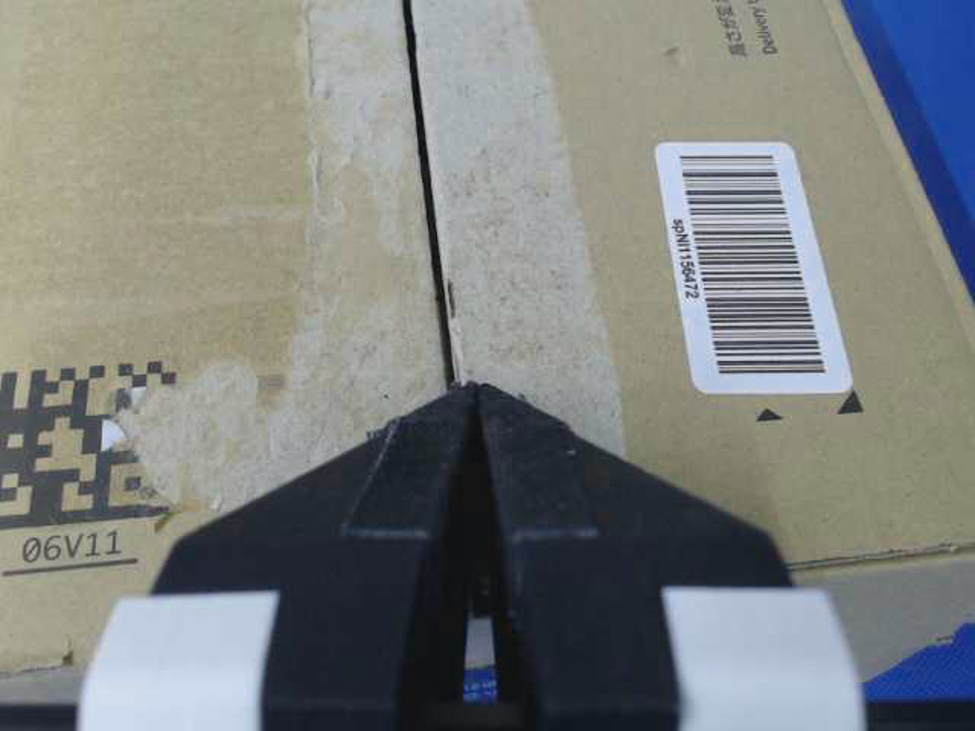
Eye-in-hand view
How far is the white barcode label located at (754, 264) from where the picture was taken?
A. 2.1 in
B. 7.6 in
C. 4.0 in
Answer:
B
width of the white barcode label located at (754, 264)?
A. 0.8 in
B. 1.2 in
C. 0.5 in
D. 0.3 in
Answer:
B
